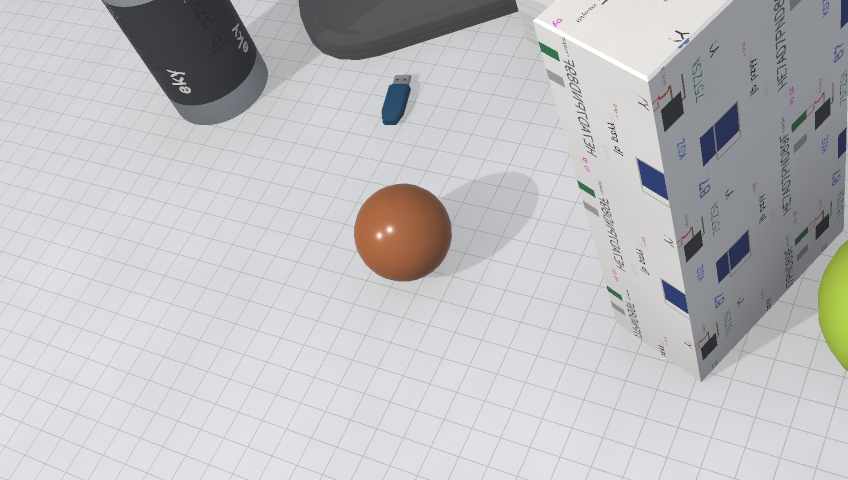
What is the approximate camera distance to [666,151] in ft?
0.995

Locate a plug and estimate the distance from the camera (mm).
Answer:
(396, 100), 523 mm

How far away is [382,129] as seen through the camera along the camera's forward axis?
0.522 meters

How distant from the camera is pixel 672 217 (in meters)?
0.325

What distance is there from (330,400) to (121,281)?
129mm

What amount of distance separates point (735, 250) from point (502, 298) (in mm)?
111

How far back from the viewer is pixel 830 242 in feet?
1.384

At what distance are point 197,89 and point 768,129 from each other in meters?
0.291

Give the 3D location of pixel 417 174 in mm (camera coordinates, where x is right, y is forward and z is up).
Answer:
(-3, 500, 29)

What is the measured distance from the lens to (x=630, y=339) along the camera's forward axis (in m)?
0.424

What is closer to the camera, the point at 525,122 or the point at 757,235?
the point at 757,235

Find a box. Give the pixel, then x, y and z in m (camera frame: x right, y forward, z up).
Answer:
(702, 155), at (0.079, 0.318, 0.024)

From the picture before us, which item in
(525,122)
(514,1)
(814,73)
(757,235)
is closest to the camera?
(814,73)

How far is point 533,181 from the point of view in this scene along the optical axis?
480 mm

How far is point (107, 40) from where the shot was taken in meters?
0.618

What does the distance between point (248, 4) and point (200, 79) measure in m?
0.088

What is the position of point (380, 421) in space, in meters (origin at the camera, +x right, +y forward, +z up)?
(-0.017, 0.434, -0.070)

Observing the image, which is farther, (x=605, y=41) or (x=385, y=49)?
(x=385, y=49)

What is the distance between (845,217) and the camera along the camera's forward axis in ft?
1.405
